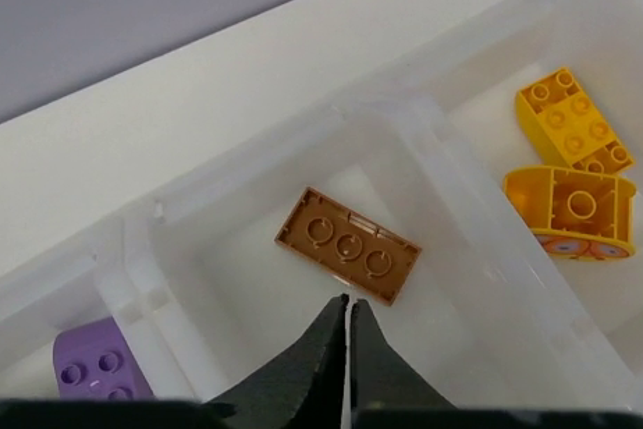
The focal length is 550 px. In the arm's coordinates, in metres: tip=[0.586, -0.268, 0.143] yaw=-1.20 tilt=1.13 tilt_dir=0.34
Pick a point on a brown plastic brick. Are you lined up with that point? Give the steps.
Brown plastic brick: pixel (323, 231)
Spot straight below the gripper: (338, 340)
Gap right in the image ≈ -0.009 m
Gap up in the image ≈ 0.052 m
Image right, in the arm's axes = (cos(yaw), sin(yaw)) = (cos(-1.20), sin(-1.20)) = (0.362, -0.932)
Image up, in the arm's axes = (-sin(yaw), cos(yaw)) = (0.932, 0.362)
Move = gap right × image right + gap up × image up = -0.009 × (0.362, -0.932) + 0.052 × (0.932, 0.362) = (0.045, 0.027) m
New position = tip + move = (0.586, -0.268) + (0.045, 0.027) = (0.631, -0.241) m
Distance to move = √(0.045² + 0.027²) = 0.052 m
Lined up (within 0.02 m)? 0.052 ≥ 0.02, so no
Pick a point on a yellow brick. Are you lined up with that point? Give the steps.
Yellow brick: pixel (561, 121)
Spot straight below the gripper: (338, 340)
Gap right in the image ≈ 0.110 m
Gap up in the image ≈ 0.111 m
Image right, in the arm's axes = (cos(yaw), sin(yaw)) = (cos(-1.20), sin(-1.20)) = (0.362, -0.932)
Image up, in the arm's axes = (-sin(yaw), cos(yaw)) = (0.932, 0.362)
Move = gap right × image right + gap up × image up = 0.110 × (0.362, -0.932) + 0.111 × (0.932, 0.362) = (0.143, -0.062) m
New position = tip + move = (0.586, -0.268) + (0.143, -0.062) = (0.729, -0.330) m
Distance to move = √(0.143² + (-0.062)²) = 0.156 m
Lined up (within 0.02 m)? 0.156 ≥ 0.02, so no
